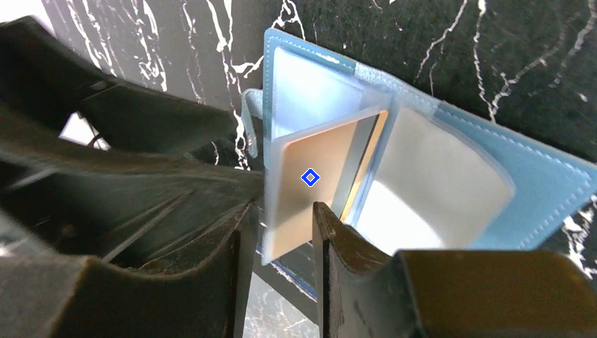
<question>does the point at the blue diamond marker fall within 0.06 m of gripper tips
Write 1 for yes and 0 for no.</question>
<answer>1</answer>
